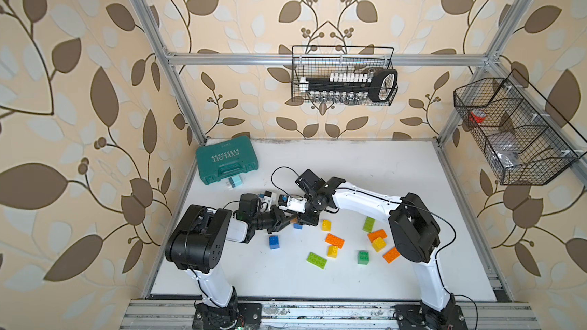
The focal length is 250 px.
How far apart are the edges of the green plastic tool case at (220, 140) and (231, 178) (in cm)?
19.0
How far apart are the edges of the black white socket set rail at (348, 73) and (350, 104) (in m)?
0.110
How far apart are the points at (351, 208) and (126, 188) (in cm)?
67.4
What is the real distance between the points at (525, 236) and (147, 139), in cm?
127.0
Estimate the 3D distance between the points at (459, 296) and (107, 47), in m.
1.172
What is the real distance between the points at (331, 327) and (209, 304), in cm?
36.0
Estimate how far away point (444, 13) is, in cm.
82.9
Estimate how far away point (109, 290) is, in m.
0.710
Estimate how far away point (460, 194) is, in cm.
109.0
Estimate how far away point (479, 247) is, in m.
0.914
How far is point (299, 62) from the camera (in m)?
0.927
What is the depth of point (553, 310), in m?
0.712
